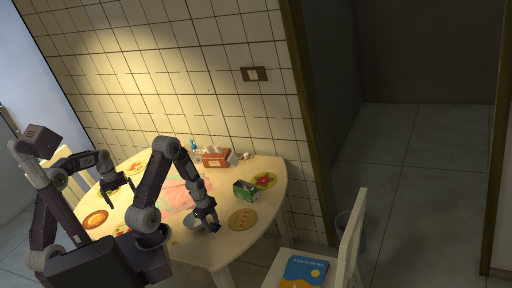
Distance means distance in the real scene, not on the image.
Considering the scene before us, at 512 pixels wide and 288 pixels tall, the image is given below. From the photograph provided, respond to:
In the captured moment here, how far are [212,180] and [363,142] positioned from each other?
174.0cm

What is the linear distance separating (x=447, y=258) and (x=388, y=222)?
44.4cm

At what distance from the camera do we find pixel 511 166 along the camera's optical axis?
5.922 ft

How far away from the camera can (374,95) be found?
158.09 inches

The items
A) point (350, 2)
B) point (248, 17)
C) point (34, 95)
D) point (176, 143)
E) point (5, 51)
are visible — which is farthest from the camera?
point (350, 2)

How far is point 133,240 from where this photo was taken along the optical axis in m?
1.592

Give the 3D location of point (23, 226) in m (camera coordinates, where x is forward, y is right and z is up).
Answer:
(3.752, -2.201, -0.781)

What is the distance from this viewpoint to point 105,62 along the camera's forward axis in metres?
2.577

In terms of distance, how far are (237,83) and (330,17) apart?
1301 millimetres

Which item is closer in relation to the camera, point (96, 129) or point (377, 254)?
point (377, 254)

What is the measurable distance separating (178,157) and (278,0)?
2.768 ft

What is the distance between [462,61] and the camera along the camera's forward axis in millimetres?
3460

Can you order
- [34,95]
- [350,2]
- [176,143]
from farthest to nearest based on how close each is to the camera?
[350,2], [34,95], [176,143]

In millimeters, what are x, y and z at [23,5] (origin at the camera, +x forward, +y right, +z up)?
(2592, -1521, 906)

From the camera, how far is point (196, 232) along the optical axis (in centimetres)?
201.4

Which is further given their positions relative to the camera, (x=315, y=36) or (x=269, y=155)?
(x=315, y=36)

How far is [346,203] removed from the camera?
9.798 feet

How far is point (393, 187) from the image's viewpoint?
3007 millimetres

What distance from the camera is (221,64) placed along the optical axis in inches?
85.68

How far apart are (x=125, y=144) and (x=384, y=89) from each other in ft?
8.215

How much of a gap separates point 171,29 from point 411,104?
2.632m

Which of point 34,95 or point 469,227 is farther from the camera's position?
point 34,95

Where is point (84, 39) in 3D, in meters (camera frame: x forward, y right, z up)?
(2.533, -1.096, 0.668)
